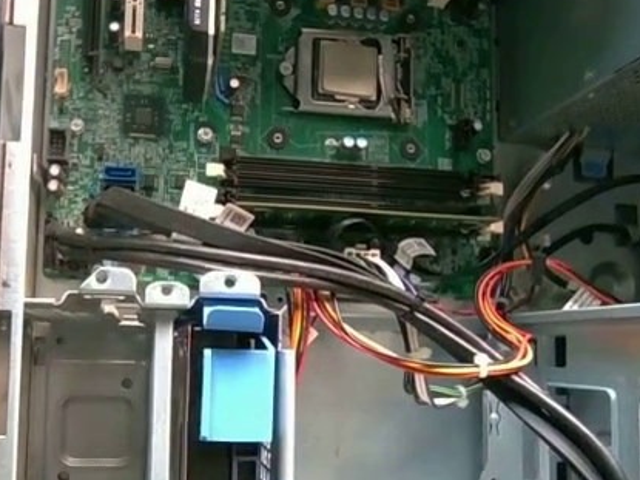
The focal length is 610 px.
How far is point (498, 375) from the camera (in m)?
0.248
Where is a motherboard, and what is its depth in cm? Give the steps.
Position in the image: (299, 70)
Edge pixels: (48, 97), (493, 100)
Apparent size = √((493 − 48)² + (100 − 97)²) = 445 px
Actual size ≈ 24.5 cm
Depth = focal length × actual size ÷ apparent size = 610 × 24.5 ÷ 445 = 33.6 cm
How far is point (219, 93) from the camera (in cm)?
31.7
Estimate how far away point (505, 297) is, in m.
0.324
